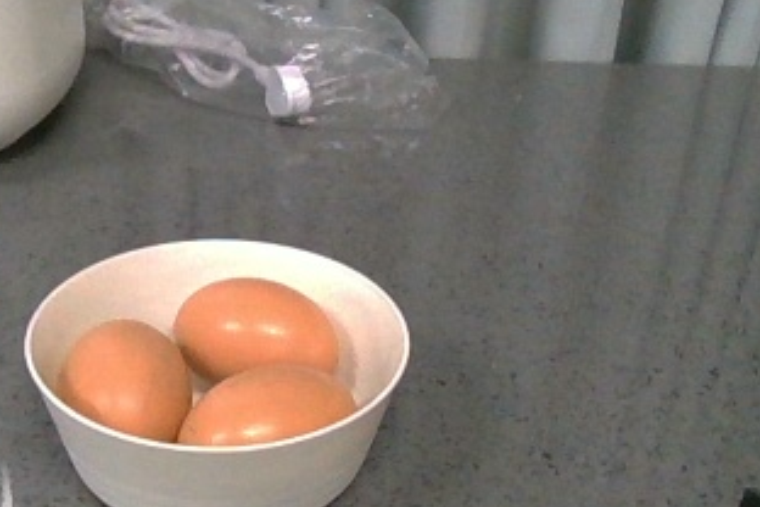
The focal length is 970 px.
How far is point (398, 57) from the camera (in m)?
0.604
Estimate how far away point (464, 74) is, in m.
0.691
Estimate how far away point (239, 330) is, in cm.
32.1
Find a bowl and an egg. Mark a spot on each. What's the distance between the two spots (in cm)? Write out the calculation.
Bowl: pixel (183, 491), depth ≈ 27.1 cm
Egg: pixel (125, 376), depth ≈ 29.2 cm
Gap across the image ≈ 3.6 cm
Depth gap = 29.2 − 27.1 = 2.1 cm
Distance = √(gap across the image² + depth gap²) = √(3.6² + 2.1²) = 4.2 cm
